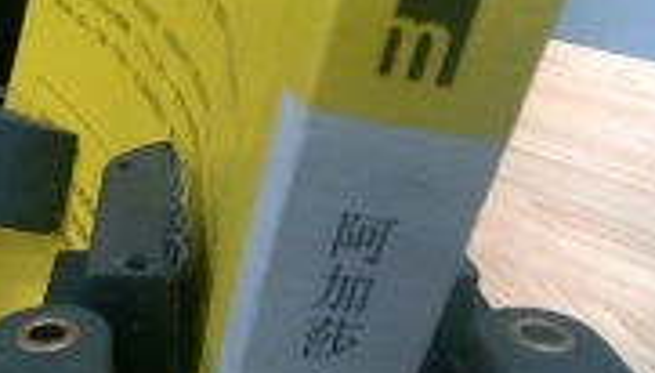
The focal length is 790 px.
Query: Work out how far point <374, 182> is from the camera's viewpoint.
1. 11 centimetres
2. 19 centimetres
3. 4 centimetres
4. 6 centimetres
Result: 4
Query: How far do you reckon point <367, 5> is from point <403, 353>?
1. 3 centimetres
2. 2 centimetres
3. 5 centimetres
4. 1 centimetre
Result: 1
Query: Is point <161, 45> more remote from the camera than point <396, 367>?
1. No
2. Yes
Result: 2
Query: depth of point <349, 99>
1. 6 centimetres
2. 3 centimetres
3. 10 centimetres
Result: 1
